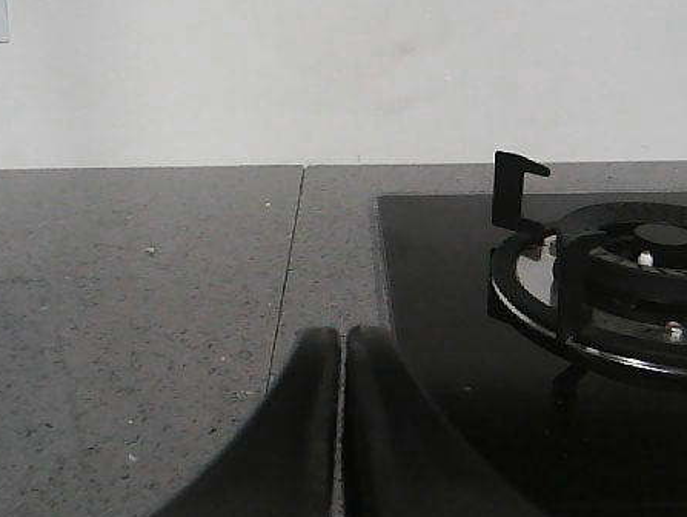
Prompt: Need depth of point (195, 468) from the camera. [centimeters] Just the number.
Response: 29.6

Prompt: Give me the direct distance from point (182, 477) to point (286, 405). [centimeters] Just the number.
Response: 21.6

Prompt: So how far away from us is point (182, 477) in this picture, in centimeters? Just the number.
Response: 29.2

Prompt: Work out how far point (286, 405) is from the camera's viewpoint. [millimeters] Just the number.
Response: 92

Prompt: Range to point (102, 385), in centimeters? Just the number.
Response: 35.5

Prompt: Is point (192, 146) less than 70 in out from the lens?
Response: yep

